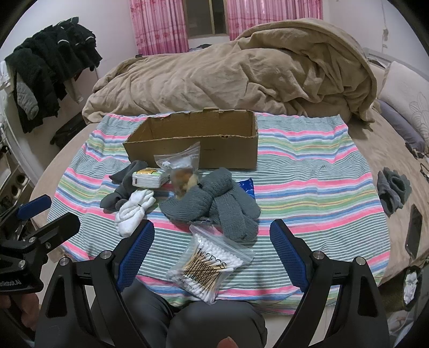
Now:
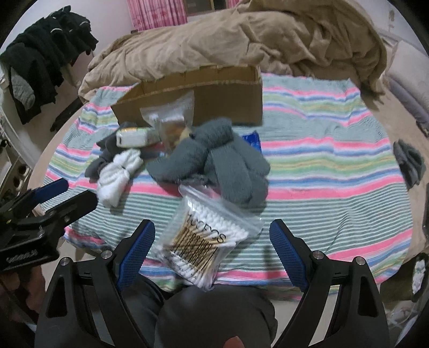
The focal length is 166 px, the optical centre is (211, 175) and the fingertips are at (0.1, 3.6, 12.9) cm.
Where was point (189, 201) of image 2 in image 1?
[199, 238]
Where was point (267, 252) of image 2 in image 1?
[257, 275]
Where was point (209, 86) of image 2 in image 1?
[213, 137]
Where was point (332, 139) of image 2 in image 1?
[316, 180]
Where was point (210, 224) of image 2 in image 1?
[215, 255]
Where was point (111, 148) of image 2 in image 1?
[127, 186]
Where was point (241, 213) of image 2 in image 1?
[238, 246]
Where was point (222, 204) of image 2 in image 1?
[222, 240]
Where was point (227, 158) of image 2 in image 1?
[227, 205]
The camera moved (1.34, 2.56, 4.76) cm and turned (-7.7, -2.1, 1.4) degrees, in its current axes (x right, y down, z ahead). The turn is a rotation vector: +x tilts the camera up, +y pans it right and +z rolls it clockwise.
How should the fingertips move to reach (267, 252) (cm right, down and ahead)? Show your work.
Same point in image 1: (257, 275)
Lens distortion: too large to triangulate
Depth by eye ≈ 14.8 cm
Right of the camera ≈ 5.6 cm
Down from the camera ≈ 7.8 cm
Offset = (right, down, depth) − fingertips = (5.6, 7.8, 14.8) − (0.1, 3.6, 12.9) = (5.5, 4.2, 1.9) cm
If I closed now, would that point be between the fingertips? no
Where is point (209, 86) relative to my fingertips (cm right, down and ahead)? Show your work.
Same point in image 1: (213, 137)
Lens distortion: too large to triangulate
Depth by eye ≈ 19.1 cm
Right of the camera ≈ -0.3 cm
Down from the camera ≈ -11.5 cm
Offset = (right, down, depth) − fingertips = (-0.3, -11.5, 19.1) − (0.1, 3.6, 12.9) = (-0.4, -15.1, 6.2) cm
If I closed now, would that point be between the fingertips? no
